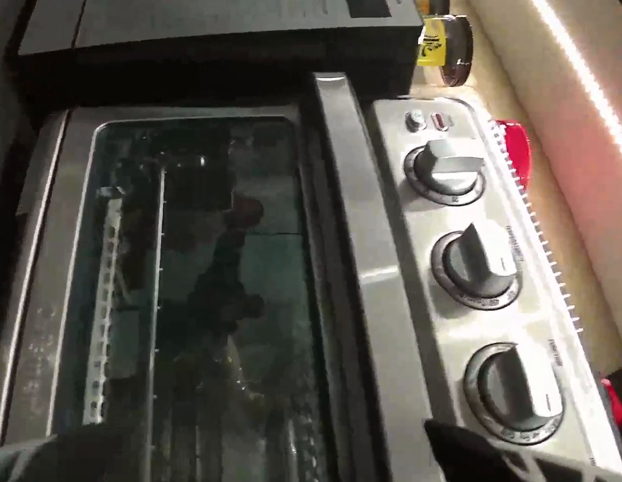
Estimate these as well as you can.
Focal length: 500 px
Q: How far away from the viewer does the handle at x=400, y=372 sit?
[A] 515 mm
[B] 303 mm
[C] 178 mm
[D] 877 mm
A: C
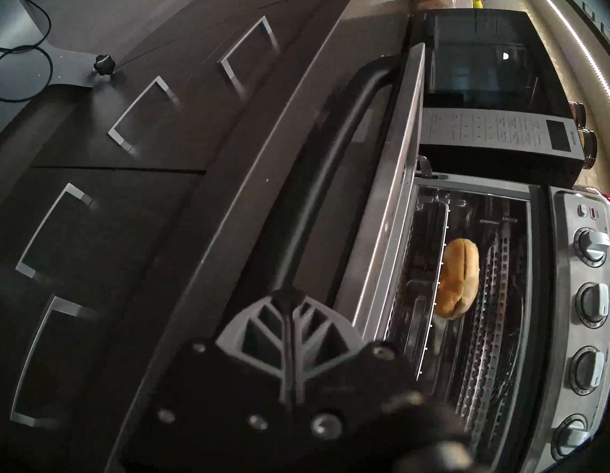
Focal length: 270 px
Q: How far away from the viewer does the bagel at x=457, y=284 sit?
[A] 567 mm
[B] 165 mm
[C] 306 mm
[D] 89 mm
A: C
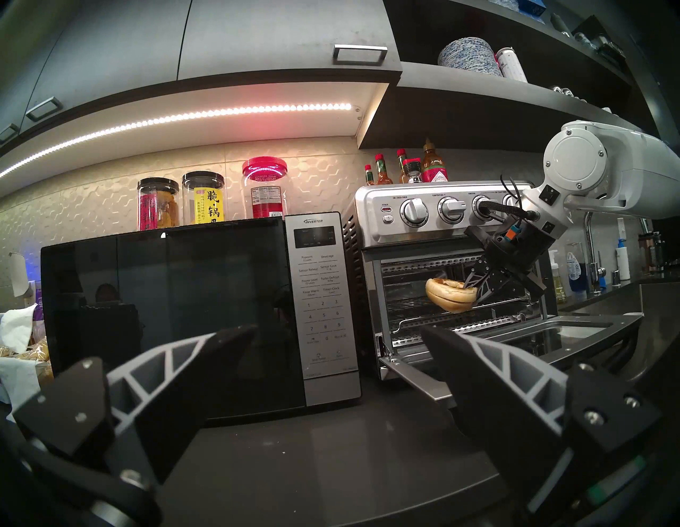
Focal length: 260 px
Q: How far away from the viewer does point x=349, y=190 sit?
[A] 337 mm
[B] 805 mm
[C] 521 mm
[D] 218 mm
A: B
